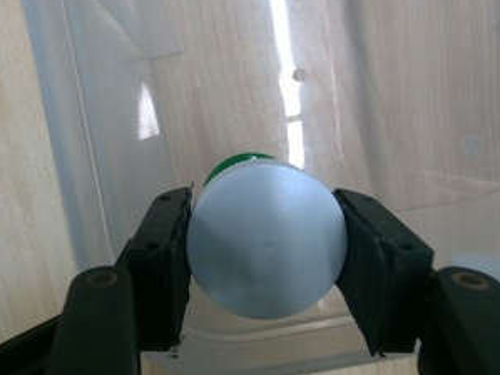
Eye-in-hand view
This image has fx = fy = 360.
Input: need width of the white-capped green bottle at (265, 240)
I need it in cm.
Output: I'd estimate 3.7 centimeters.
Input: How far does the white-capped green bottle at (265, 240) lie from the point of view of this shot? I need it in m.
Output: 0.081 meters or so.
